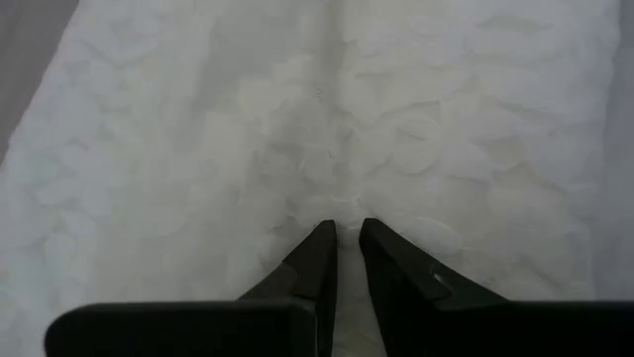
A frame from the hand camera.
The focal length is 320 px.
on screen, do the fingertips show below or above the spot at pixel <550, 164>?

below

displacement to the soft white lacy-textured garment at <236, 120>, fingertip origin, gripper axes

left by 1.6in, up by 1.4in and forward by 0.9in

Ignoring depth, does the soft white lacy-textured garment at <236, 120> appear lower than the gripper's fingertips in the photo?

no

